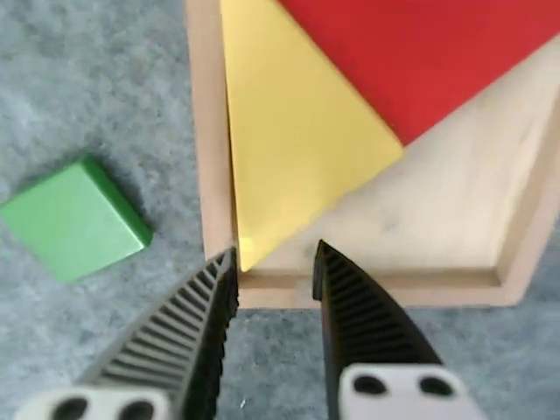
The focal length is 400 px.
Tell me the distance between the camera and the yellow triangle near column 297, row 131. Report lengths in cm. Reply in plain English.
By my estimate, the yellow triangle near column 297, row 131 is 11.2 centimeters from the camera.

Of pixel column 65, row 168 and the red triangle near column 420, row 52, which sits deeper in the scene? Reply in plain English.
Of pixel column 65, row 168 and the red triangle near column 420, row 52, the one with the larger depth is pixel column 65, row 168.

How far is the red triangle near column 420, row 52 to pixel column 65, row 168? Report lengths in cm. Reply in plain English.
As the crow flies, the red triangle near column 420, row 52 to pixel column 65, row 168 is 10.9 centimeters.

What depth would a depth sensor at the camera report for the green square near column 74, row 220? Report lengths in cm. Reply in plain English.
The camera is separated from the green square near column 74, row 220 by 13.5 centimeters.

